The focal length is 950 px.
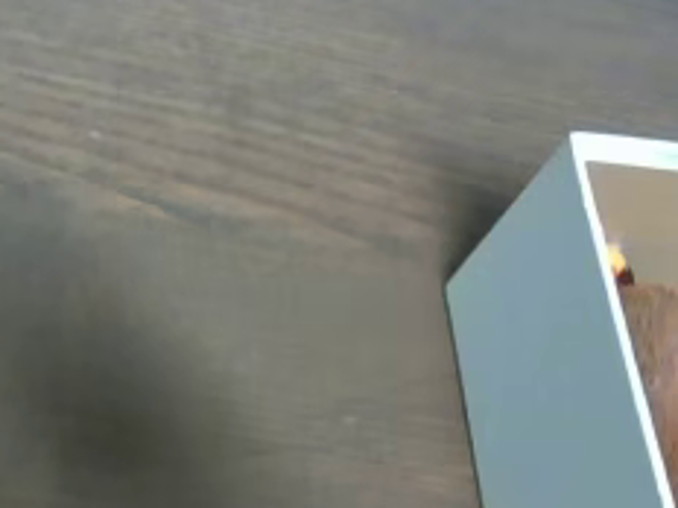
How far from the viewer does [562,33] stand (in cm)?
55.0

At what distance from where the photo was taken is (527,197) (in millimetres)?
372

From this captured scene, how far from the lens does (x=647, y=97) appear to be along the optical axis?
21.32 inches

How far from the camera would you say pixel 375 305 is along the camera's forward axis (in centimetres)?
41.2

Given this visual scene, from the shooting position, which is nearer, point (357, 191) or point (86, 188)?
point (86, 188)

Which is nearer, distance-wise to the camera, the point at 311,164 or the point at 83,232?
the point at 83,232

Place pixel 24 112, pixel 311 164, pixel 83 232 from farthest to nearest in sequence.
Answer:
pixel 311 164, pixel 24 112, pixel 83 232

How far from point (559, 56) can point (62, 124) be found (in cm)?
26.7

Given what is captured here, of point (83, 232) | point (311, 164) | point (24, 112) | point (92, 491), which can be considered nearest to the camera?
point (92, 491)

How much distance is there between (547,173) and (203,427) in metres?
0.153

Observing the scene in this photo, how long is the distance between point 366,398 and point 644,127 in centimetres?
23.2

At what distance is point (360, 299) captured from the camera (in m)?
0.412

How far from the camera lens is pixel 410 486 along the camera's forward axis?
370mm

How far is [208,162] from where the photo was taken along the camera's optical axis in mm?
425

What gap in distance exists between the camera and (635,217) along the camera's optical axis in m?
0.391

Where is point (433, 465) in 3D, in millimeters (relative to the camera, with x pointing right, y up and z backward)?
(35, -82, -378)

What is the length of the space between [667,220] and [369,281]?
11.4cm

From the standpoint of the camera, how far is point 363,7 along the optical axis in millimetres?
513

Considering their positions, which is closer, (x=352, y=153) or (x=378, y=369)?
(x=378, y=369)

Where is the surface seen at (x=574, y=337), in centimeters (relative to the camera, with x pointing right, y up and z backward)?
(7.4, -2.8, -33.1)

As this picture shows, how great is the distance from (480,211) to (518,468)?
14.4 centimetres

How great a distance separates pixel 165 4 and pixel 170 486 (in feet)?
0.814

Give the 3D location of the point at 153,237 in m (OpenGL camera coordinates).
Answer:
(-0.078, 0.007, -0.394)
